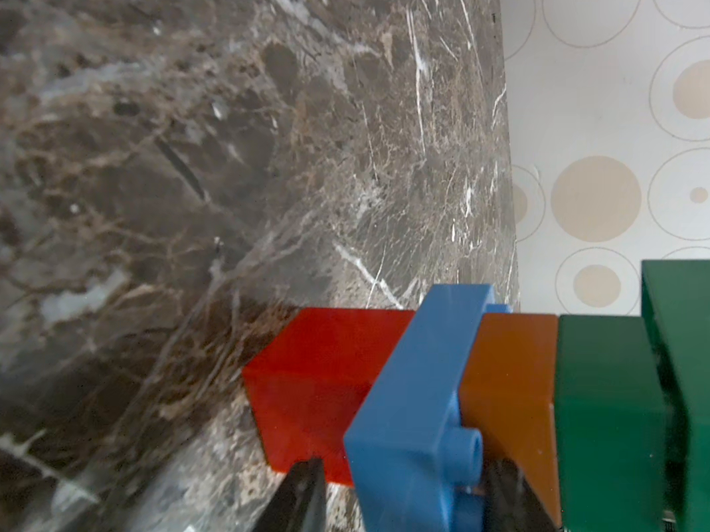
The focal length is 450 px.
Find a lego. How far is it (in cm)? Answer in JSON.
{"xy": [506, 386], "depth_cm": 9.1}
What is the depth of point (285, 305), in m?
0.135
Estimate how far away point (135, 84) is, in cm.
9.1
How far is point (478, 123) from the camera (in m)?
0.376
